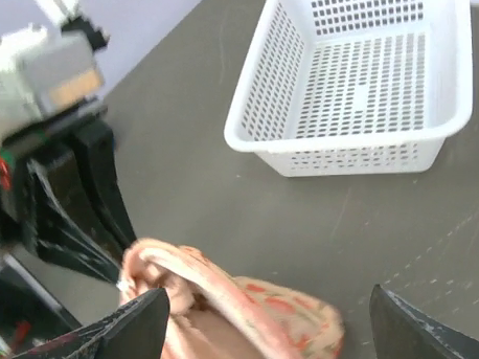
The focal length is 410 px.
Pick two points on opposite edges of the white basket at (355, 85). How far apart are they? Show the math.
Physical size ≈ 26.7 cm
Edges: (238, 81), (472, 81)
Size in pixels = 472 − 238 = 234 px
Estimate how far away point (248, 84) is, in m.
0.510
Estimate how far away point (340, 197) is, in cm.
50.9
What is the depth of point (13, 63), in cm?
16.4
